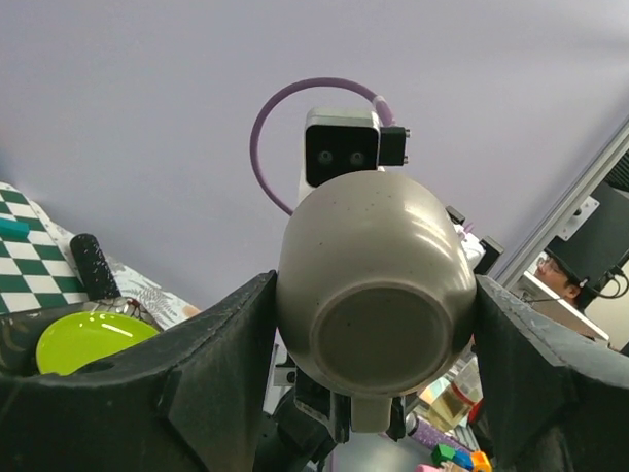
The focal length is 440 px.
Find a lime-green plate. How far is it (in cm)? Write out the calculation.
Location: (89, 335)
Edge pixels: (36, 359), (129, 317)
Apparent size = √((129 − 36)² + (359 − 317)²) = 102 px
True size ≈ 11.5 cm
Depth = focal length × true size / apparent size = 440 × 11.5 / 102 = 49.6 cm
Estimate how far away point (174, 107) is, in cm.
74.8
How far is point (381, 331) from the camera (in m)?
0.117
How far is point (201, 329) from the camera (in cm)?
9.4
